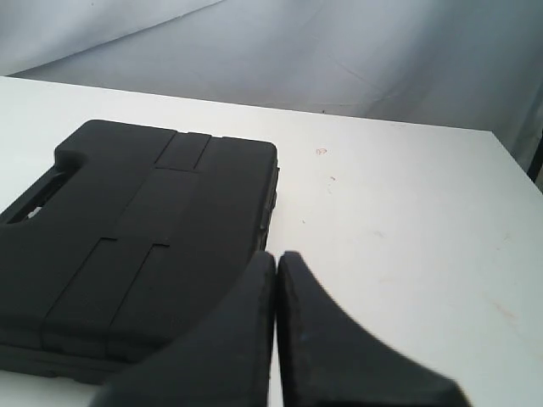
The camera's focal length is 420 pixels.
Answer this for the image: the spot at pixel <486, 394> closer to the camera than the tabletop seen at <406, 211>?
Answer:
Yes.
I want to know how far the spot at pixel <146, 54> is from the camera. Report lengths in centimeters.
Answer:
Around 94.5 centimeters.
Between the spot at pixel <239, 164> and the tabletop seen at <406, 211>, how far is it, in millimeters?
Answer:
Just about 198 millimeters.
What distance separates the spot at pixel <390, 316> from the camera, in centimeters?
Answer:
Depth: 34.0 centimeters.
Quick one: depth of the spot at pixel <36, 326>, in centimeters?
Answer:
I'd say 24.1 centimeters.
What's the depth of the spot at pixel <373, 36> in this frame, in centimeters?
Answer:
Roughly 90.5 centimeters from the viewpoint.
